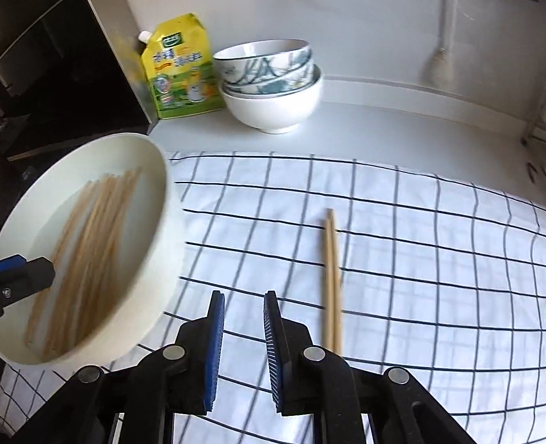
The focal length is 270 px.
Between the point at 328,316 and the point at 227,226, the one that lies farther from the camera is the point at 227,226.
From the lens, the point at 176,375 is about 2.6 in away.
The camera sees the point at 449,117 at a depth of 13.8 in.
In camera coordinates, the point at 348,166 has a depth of 11.0 in.
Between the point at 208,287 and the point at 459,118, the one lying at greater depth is the point at 459,118.
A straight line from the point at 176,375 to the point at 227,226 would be 8.7 in long.
